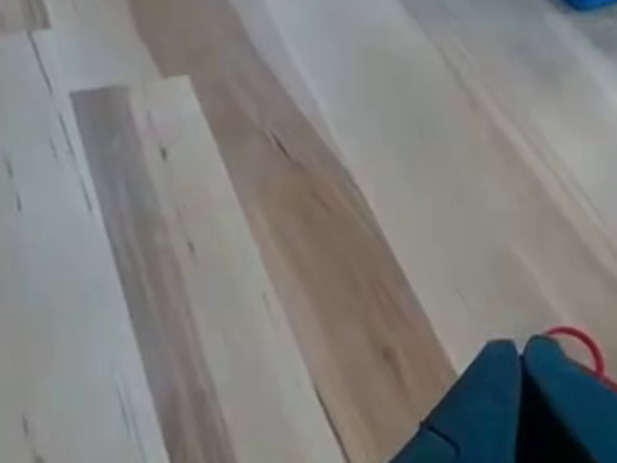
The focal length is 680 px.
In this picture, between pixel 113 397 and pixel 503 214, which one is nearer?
pixel 113 397

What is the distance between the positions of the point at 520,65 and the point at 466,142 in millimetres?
63

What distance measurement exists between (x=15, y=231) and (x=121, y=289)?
0.042m

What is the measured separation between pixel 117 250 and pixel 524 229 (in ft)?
0.471

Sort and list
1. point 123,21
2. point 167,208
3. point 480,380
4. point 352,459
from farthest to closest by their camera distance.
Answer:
1. point 123,21
2. point 167,208
3. point 352,459
4. point 480,380

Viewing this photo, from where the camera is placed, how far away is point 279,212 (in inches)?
9.91

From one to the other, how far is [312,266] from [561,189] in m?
0.107

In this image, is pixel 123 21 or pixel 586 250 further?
pixel 123 21

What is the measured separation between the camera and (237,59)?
0.302 meters

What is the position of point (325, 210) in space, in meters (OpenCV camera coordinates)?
(0.007, -0.008, 0.253)

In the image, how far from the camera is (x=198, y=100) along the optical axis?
0.936 feet

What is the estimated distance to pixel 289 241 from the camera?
24.4 cm

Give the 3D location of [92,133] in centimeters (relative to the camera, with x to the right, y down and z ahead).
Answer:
(-7.7, -3.6, 27.2)

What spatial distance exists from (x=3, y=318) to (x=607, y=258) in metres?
0.203

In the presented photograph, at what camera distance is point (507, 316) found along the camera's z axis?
0.226 meters

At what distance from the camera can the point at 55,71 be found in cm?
29.2

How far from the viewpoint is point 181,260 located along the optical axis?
0.239 metres

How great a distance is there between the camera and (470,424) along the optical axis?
70 millimetres

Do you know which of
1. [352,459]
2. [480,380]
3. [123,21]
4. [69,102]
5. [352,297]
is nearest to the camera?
[480,380]

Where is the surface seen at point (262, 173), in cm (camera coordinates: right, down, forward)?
(-1.5, -2.2, 26.3)

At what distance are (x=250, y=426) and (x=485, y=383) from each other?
5.25 inches

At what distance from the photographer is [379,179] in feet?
0.862

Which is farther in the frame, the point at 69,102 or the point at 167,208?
the point at 69,102
